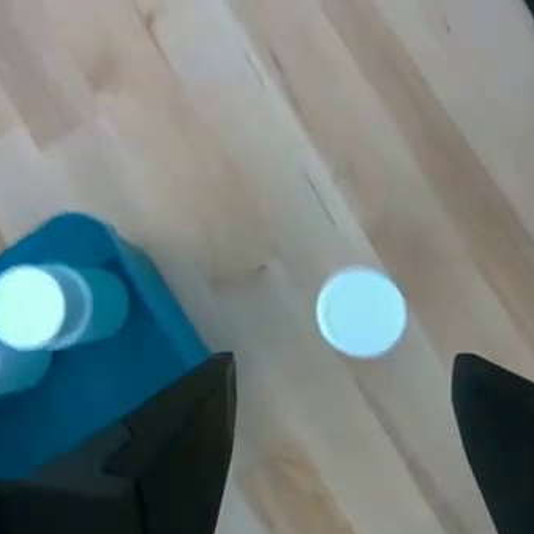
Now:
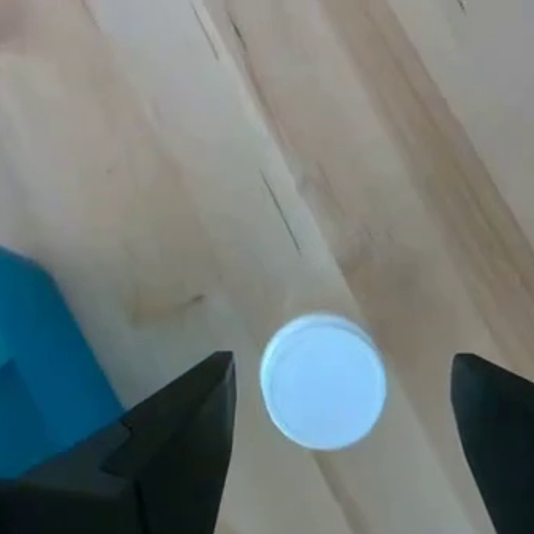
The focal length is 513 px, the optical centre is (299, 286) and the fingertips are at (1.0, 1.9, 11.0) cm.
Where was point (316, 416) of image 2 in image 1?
[357, 331]
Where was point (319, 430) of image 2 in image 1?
[358, 342]
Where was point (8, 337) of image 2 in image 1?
[130, 303]
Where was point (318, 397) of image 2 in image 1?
[359, 320]
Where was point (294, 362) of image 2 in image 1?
[342, 297]
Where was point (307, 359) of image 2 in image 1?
[351, 295]
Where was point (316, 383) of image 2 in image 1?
[358, 310]
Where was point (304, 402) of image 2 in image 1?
[349, 322]
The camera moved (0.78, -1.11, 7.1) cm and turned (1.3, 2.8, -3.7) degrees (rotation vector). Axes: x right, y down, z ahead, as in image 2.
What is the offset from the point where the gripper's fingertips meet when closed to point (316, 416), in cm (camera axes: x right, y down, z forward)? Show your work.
In image 1: (357, 331)
Lens distortion: small
With the camera's turn undone = (357, 331) rotated by (-1.3, -2.8, 3.7) degrees = (328, 345)
Parallax in y = 345 - 416 = -71 px
Pixels from centre = 345 - 286 = 59 px
Depth = (focal length * move down - pixels from centre * move ahead) / parallax = (513 * (-1.11) - 59 * 7.1) / (-71) = (-569.43 - 418.9) / (-71) = -988.33 / (-71) = 13.9 cm
Right of the camera = (x - centre x) * depth / focal length = (316 - 299) * 13.9 / 513 = 0.5 cm
Down from the camera = (y - centre y) * depth / focal length = (416 - 286) * 13.9 / 513 = 3.5 cm
Offset = (right, down, depth) - fingertips = (0.5, 3.5, 13.9) - (1.0, 1.9, 11.0) = (-0.5, 1.6, 2.9) cm
Would closing now pinch that exact spot? no
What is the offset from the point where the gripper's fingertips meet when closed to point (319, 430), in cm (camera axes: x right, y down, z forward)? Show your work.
In image 1: (358, 342)
Lens distortion: small
With the camera's turn undone = (358, 342) rotated by (-1.3, -2.8, 3.7) degrees = (329, 356)
Parallax in y = 356 - 430 = -74 px
Pixels from centre = 356 - 286 = 70 px
Depth = (focal length * move down - pixels from centre * move ahead) / parallax = (513 * (-1.11) - 70 * 7.1) / (-74) = (-569.43 - 497) / (-74) = -1066.43 / (-74) = 14.4 cm
Right of the camera = (x - centre x) * depth / focal length = (319 - 299) * 14.4 / 513 = 0.6 cm
Down from the camera = (y - centre y) * depth / focal length = (430 - 286) * 14.4 / 513 = 4.0 cm
Offset = (right, down, depth) - fingertips = (0.6, 4.0, 14.4) - (1.0, 1.9, 11.0) = (-0.4, 2.1, 3.4) cm
Would closing now pinch that exact spot? no
